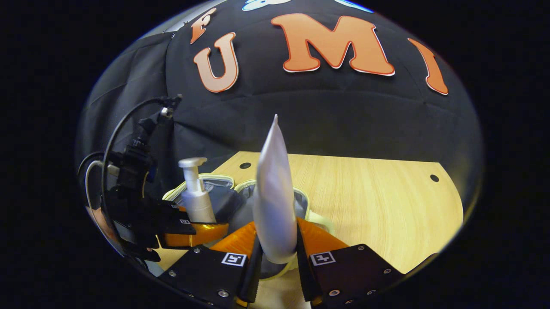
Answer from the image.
Question: What's the distance to the surface at (195, 146) from the camera position? Give it in centimeters. Return JSON.
Answer: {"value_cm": 75.5}

Question: At what distance from the camera does the surface at (227, 134) appear? Give it in centimeters. Return JSON.
Answer: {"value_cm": 65.7}

Question: Of the two, the surface at (240, 238) and the surface at (238, 140), which is closest to the camera? Return JSON.
Answer: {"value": "surface at (240, 238)"}

Question: Looking at this photo, would you say the surface at (200, 139) is nearer to the camera than the surface at (356, 172)? Return JSON.
Answer: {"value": false}

